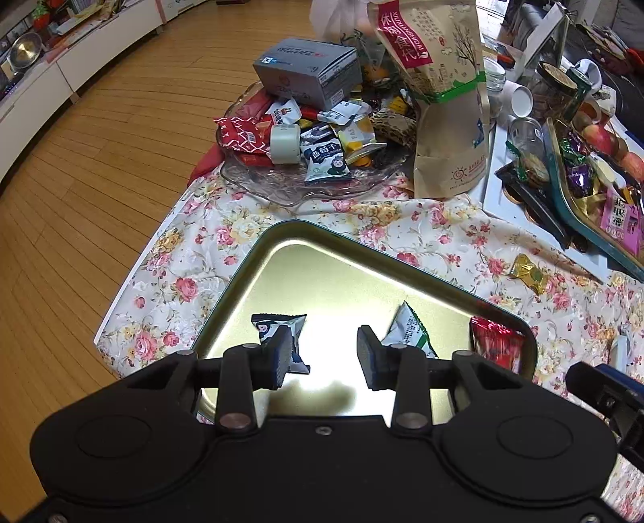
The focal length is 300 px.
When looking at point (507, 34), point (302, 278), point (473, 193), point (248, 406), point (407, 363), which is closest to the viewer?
point (248, 406)

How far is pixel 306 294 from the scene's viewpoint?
289 millimetres

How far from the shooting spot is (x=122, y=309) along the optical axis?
0.268 meters

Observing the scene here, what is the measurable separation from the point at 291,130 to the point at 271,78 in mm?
110

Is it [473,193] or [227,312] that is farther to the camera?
[473,193]

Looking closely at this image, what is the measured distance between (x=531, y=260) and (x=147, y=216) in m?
0.818

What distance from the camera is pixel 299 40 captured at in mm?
326

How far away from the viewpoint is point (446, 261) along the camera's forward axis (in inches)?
12.05

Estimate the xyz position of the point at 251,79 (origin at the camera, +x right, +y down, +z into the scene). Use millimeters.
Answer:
(-263, -654, 911)

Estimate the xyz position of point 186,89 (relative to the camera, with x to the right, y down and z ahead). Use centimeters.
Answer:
(-52.2, -65.2, 91.2)

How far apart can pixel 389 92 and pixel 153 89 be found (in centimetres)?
107.0

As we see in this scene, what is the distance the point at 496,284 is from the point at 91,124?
1451 mm

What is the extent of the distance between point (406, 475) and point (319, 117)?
0.361 metres

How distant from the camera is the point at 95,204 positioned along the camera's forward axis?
70.6 cm

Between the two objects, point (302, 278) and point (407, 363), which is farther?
point (302, 278)

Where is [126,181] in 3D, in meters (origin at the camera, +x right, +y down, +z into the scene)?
(-0.593, -0.242, 0.734)

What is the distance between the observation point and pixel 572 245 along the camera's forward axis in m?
0.302

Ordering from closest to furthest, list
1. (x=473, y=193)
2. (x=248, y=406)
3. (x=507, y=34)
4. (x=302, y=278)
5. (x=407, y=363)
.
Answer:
(x=248, y=406) → (x=407, y=363) → (x=302, y=278) → (x=473, y=193) → (x=507, y=34)

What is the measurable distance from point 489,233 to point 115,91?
154.9cm

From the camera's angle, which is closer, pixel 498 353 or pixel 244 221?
pixel 498 353

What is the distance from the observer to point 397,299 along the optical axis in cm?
28.6

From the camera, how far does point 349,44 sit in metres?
0.311

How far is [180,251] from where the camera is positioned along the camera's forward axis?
0.289m
